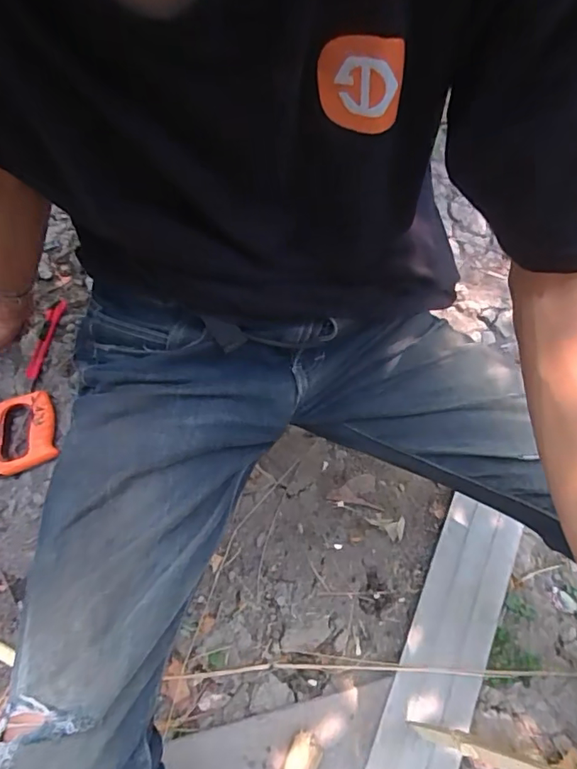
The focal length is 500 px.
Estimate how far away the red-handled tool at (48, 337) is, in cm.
83.9
